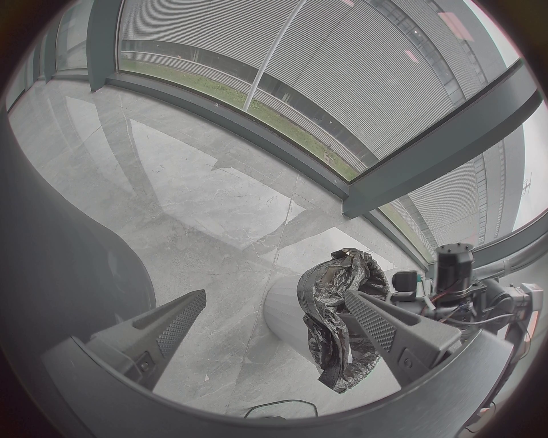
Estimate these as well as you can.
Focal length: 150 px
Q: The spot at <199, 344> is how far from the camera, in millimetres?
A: The depth is 259 millimetres.
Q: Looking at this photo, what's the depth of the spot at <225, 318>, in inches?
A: Its depth is about 12.2 inches.
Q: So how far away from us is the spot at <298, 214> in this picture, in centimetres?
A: Around 52.3 centimetres.
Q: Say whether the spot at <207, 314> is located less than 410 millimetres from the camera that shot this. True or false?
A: True.
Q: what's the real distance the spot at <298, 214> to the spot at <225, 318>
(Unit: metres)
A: Estimated: 0.396 metres.
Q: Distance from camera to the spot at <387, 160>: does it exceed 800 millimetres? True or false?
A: False.
